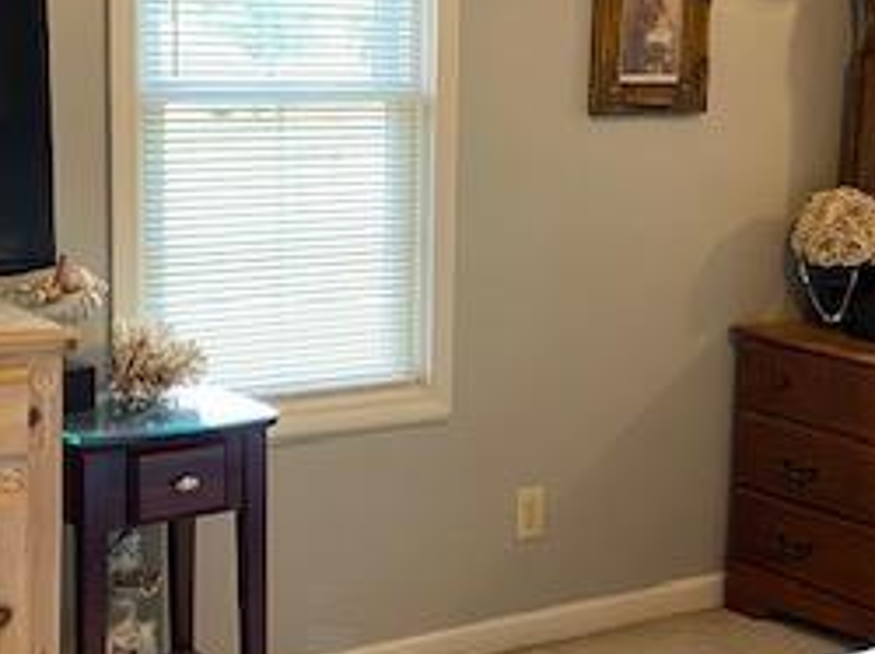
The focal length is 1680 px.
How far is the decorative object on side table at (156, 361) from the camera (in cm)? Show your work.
Edge pixels: (108, 367), (204, 367)
Actual span: about 18.2 cm
Span in pixels = 204 - 108 = 96 px
Depth = focal length * actual span / span in pixels = 1680 * 18.2 / 96 = 318.5 cm
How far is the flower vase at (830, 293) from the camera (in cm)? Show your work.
Edge pixels: (798, 284), (865, 284)
Actual span: about 17.0 cm
Span in pixels = 865 - 798 = 67 px
Depth = focal length * actual span / span in pixels = 1680 * 17.0 / 67 = 426.3 cm
